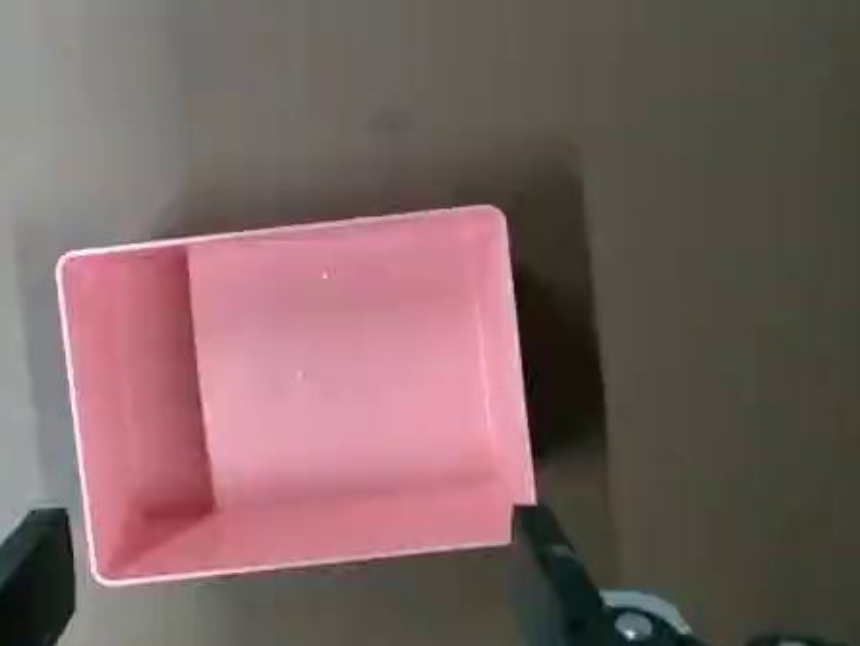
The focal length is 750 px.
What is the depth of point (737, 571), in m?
0.62
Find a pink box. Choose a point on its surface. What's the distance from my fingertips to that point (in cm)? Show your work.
Where the fingertips would meet: pixel (297, 513), depth ≈ 15.6 cm
Pink box: pixel (294, 397), depth ≈ 61.9 cm
Ahead = object depth − fingertip depth = 61.9 − 15.6 = 46.3 cm
Right of the fingertips ≈ -2.8 cm
Down from the fingertips ≈ 6.6 cm
Total distance = √(ahead² + right² + down²) = √(46.3² + (-2.8)² + 6.6²) = 46.9 cm
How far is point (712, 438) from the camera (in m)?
0.61
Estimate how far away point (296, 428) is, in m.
0.62
